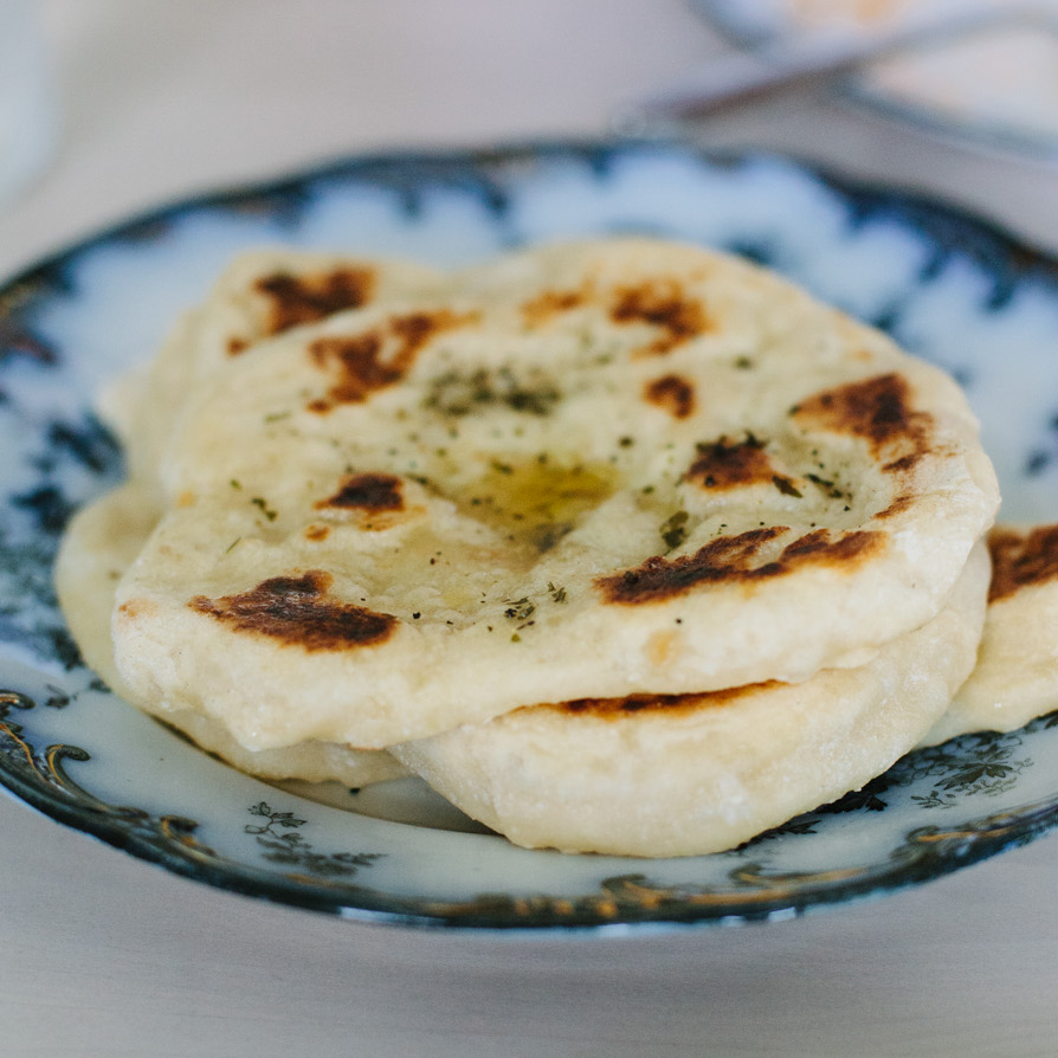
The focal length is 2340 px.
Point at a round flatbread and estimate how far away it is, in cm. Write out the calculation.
Location: (547, 503)
Endpoints: (128, 574), (973, 432)
Span in pixels = sqrt((973 - 128)^2 + (574 - 432)^2) = 857 px
Physical span ≈ 16.4 cm
Distance from the camera = focal length * physical span / span in pixels = 2340 * 16.4 / 857 = 44.8 cm
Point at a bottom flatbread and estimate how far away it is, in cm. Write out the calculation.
Location: (703, 746)
Endpoints: (458, 805), (963, 677)
Span in pixels = sqrt((963 - 458)^2 + (805 - 677)^2) = 521 px
Physical span ≈ 9.0 cm
Distance from the camera = focal length * physical span / span in pixels = 2340 * 9.0 / 521 = 40.4 cm
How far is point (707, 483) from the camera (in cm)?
45.2
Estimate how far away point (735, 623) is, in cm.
40.2
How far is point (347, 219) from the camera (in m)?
0.57
